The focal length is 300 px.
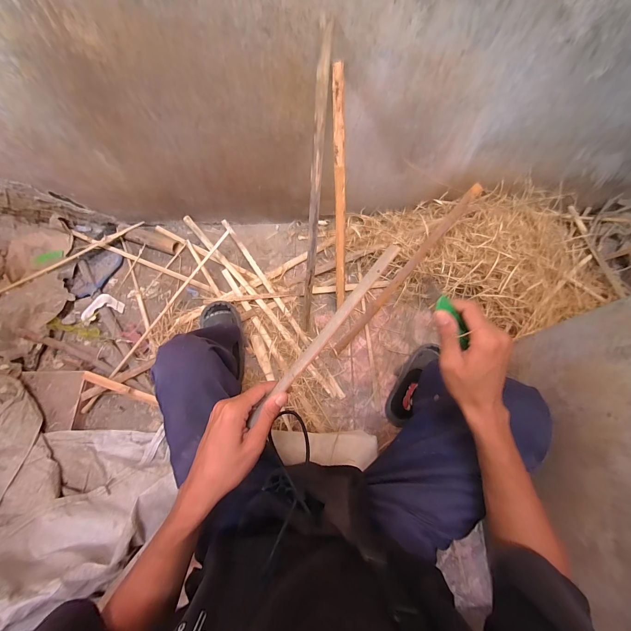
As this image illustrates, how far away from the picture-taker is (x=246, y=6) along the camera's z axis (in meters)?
0.576

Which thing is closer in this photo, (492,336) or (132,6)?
(492,336)

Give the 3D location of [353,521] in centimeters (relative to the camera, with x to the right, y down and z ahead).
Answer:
(5.2, 28.0, 40.5)

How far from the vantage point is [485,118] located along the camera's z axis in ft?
2.648

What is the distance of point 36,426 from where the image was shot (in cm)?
87.9

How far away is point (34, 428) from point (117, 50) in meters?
1.011

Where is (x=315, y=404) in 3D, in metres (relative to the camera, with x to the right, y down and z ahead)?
(-0.001, 0.282, 0.946)

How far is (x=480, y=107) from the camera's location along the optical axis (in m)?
0.775

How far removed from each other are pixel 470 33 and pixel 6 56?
0.989m

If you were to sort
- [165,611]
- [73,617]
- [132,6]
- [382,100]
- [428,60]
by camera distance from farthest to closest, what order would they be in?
1. [382,100]
2. [428,60]
3. [132,6]
4. [165,611]
5. [73,617]

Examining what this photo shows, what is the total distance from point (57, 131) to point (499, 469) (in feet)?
4.061

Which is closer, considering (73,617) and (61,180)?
(73,617)

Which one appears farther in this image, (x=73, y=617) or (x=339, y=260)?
(x=339, y=260)

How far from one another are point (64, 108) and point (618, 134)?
1.492 m

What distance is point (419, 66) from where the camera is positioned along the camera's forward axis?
68.5cm

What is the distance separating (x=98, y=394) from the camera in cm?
96.9

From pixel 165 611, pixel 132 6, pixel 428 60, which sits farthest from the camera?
pixel 428 60

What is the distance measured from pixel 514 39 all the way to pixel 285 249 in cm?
81.9

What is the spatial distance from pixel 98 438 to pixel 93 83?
966mm

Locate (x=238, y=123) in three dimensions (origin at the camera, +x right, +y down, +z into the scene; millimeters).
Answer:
(-209, -520, 806)

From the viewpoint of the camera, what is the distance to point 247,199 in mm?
1067

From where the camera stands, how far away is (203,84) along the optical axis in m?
0.706

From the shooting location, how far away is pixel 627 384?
461 millimetres
